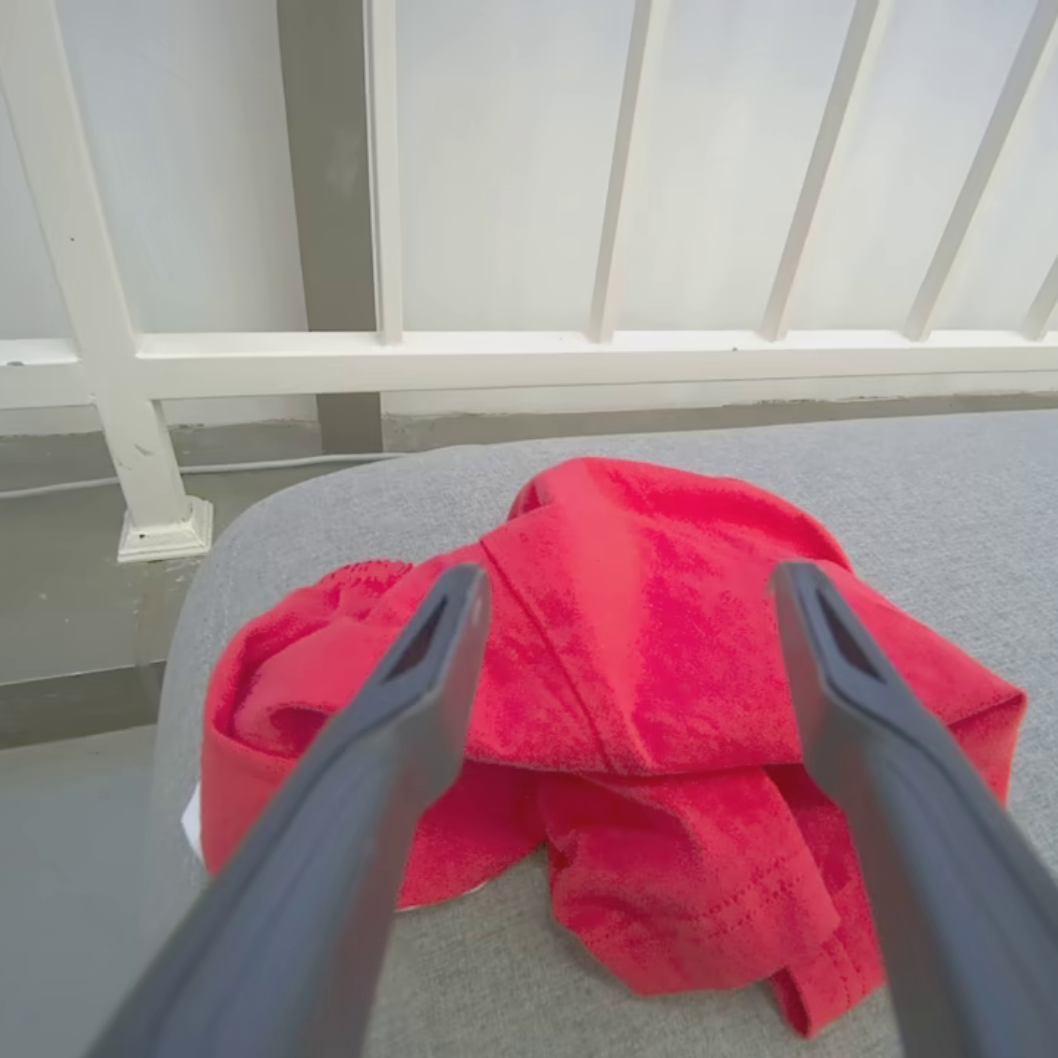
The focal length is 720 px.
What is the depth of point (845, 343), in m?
0.762
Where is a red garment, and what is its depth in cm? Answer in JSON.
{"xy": [634, 769], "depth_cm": 15.6}
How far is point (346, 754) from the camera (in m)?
0.076
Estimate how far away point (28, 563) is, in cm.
59.6
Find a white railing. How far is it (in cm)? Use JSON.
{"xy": [116, 369], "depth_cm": 53.0}
